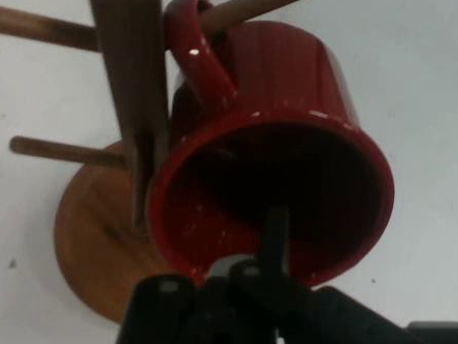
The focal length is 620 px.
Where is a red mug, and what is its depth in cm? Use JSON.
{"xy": [266, 132], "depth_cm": 33.4}
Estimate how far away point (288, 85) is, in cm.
25.0
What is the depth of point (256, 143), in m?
0.338
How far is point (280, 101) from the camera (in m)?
0.238
